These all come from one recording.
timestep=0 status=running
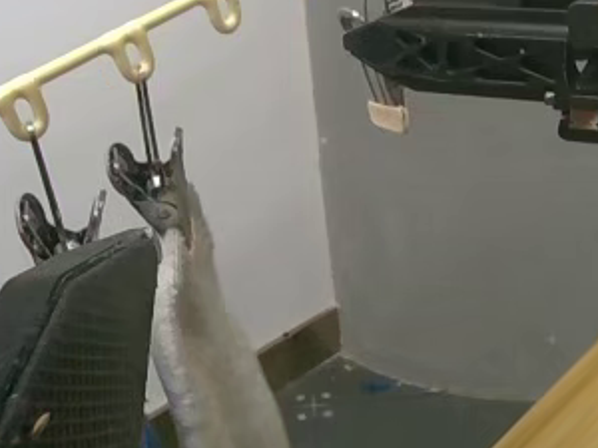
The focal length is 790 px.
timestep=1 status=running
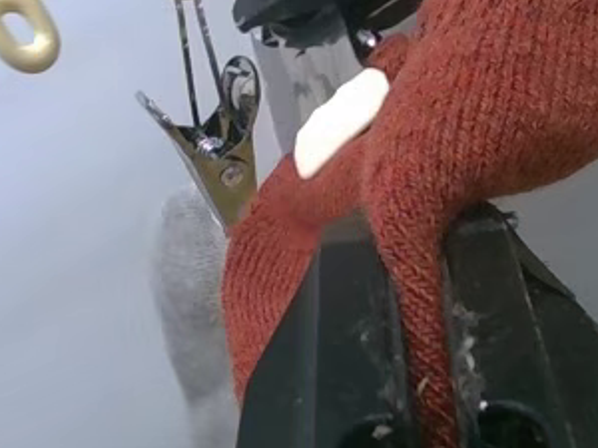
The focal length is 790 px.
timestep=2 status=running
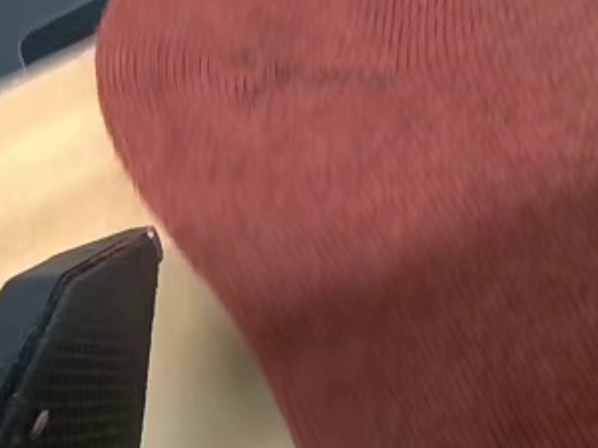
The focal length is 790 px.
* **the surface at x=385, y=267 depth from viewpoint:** 0.11 m.
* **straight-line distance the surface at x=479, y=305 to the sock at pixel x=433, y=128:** 0.03 m.
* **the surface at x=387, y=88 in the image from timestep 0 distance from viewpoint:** 0.24 m.
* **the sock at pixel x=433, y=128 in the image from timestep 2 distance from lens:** 0.11 m.
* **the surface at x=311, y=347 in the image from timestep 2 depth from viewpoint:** 0.11 m.
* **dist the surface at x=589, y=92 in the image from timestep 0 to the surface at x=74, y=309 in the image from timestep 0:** 0.17 m.
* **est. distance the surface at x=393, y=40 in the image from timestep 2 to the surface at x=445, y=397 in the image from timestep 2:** 0.05 m.
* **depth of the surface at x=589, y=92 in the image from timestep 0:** 0.21 m.
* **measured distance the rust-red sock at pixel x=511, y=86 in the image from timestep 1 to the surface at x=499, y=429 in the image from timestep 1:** 0.04 m.
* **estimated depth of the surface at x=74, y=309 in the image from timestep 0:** 0.08 m.
